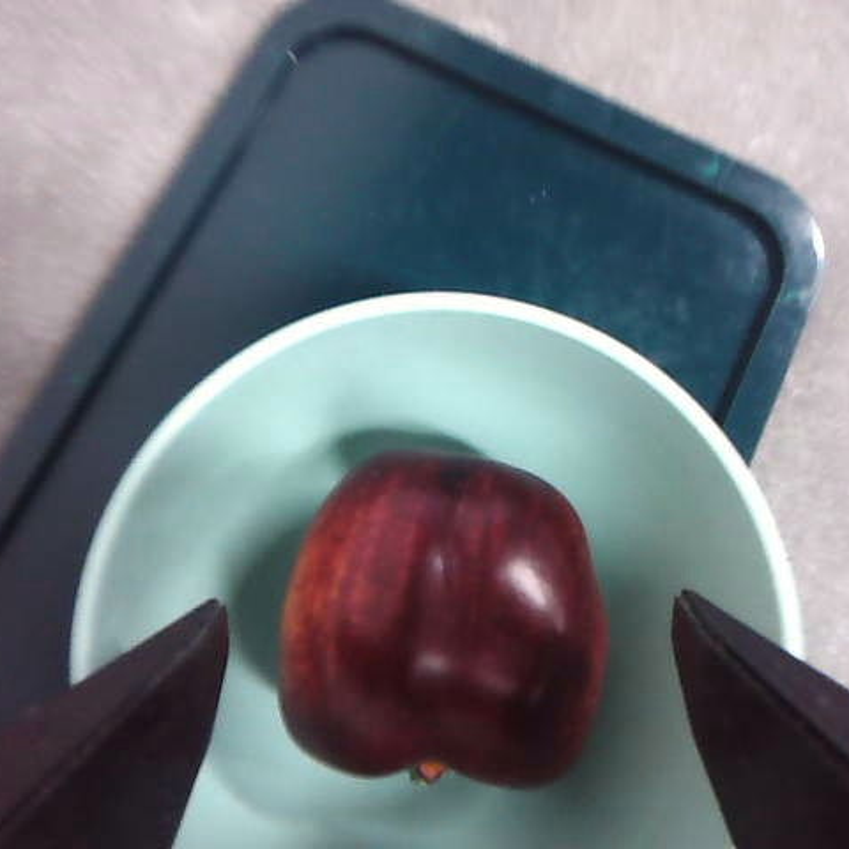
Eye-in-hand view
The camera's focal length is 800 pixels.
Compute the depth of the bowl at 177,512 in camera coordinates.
The bowl at 177,512 sits about 15.9 centimetres away.
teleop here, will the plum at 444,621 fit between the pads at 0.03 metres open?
No
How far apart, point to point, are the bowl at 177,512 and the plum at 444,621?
It's about 5.8 centimetres.
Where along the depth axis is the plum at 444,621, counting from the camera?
It's roughly 14.2 centimetres from the lens.
